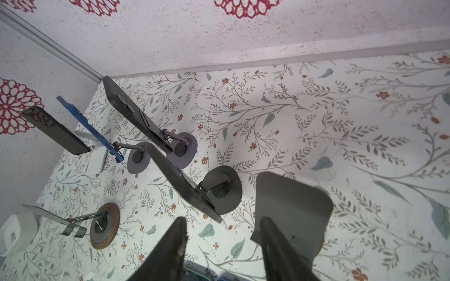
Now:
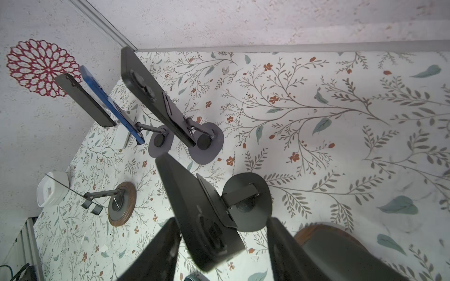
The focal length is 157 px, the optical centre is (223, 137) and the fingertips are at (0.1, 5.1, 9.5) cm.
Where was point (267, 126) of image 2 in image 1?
[230, 126]
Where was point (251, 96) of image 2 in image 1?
[215, 105]
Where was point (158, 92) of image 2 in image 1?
[136, 109]
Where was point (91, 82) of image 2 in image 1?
[72, 108]
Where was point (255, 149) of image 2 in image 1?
[223, 146]
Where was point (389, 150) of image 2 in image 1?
[312, 128]
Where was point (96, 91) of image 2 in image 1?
[77, 116]
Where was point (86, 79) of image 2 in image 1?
[67, 107]
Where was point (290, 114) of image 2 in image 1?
[246, 115]
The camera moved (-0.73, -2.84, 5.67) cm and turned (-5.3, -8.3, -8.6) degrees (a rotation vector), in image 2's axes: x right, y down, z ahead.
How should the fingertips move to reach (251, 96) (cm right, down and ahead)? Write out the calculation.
Same point in image 1: (215, 105)
Lens distortion: small
With the camera's turn undone = (215, 105) rotated by (5.3, 8.3, 8.6) degrees = (244, 90)
Shift in x = 244 - 251 = -7 px, too small to triangulate
Estimated depth ≈ 31.8 cm
Right of the camera ≈ 5.7 cm
Down from the camera ≈ -7.8 cm
Offset = (right, down, depth) - fingertips = (5.7, -7.8, 31.8) - (0.1, 5.1, 9.5) = (5.6, -12.9, 22.3) cm
Would the fingertips close on that exact spot? no
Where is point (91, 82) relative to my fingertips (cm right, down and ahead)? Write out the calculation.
Same point in image 1: (72, 108)
Lens distortion: small
With the camera's turn undone = (72, 108) rotated by (5.3, 8.3, 8.6) degrees = (114, 78)
Shift in x = 114 - 91 = 23 px
Pixels from centre = 114 - 223 = -109 px
Depth = (focal length × move right - pixels from centre × move ahead) / shift = (157 × (-0.73) - (-109) × 5.67) / 23 = (-114.61 - (-618.03)) / 23 = 503.42 / 23 = 21.9 cm
Right of the camera ≈ -18.4 cm
Down from the camera ≈ -7.2 cm
Offset = (right, down, depth) - fingertips = (-18.4, -7.2, 21.9) - (0.1, 5.1, 9.5) = (-18.5, -12.3, 12.4) cm
Would the fingertips close on that exact spot? no
